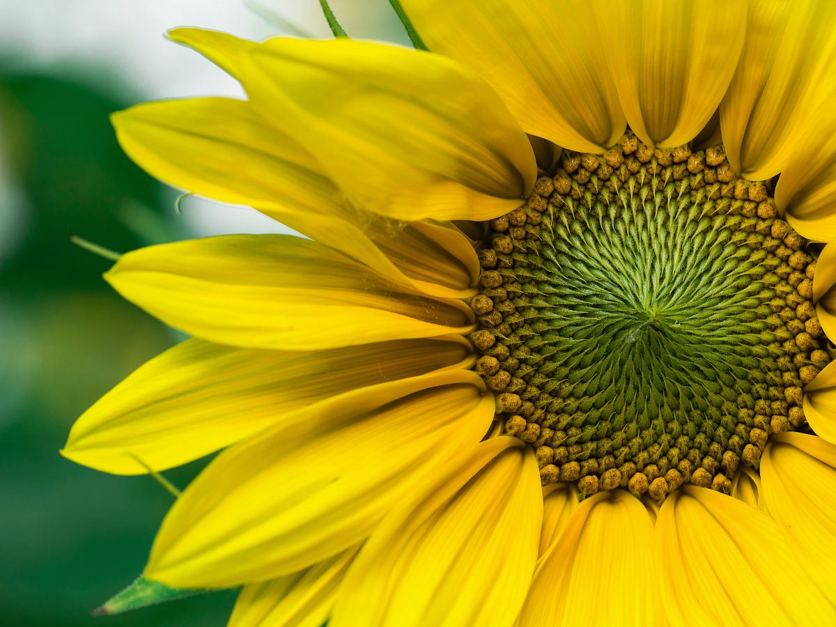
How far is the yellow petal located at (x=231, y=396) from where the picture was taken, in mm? approximately 240 millimetres
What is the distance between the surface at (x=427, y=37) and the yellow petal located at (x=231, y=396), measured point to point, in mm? approximately 76 millimetres
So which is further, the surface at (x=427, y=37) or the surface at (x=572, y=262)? the surface at (x=572, y=262)
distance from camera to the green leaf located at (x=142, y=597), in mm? approximately 235 millimetres
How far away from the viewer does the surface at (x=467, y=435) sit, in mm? approximately 256 millimetres
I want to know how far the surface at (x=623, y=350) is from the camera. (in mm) approximately 264 millimetres
